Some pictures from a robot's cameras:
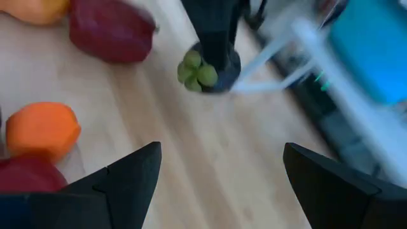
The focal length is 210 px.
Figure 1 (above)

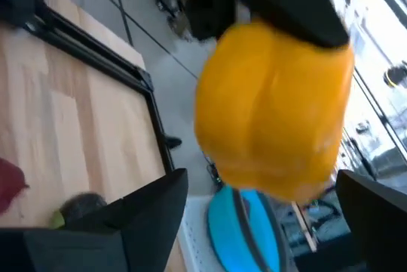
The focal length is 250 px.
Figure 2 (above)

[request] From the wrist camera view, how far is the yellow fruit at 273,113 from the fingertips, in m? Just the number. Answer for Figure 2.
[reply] 0.031
